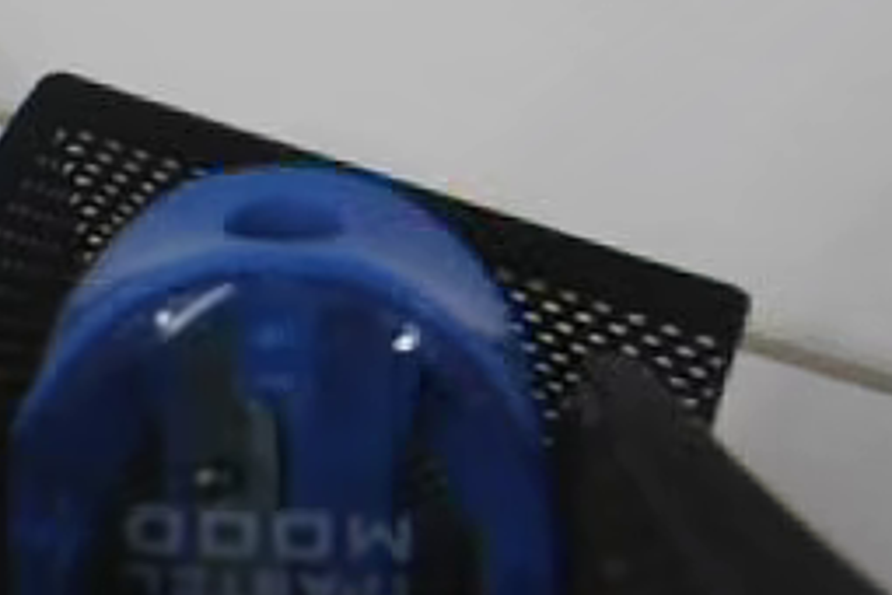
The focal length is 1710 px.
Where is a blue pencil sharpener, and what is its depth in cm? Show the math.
Location: (281, 488)
Opposite edges: (8, 481), (550, 481)
Size in the image = 550 - 8 = 542 px
Actual size ≈ 3.4 cm
Distance = focal length * actual size / size in the image = 1710 * 3.4 / 542 = 10.7 cm
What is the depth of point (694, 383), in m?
0.153
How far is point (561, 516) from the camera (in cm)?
11.0
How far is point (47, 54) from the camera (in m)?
0.318
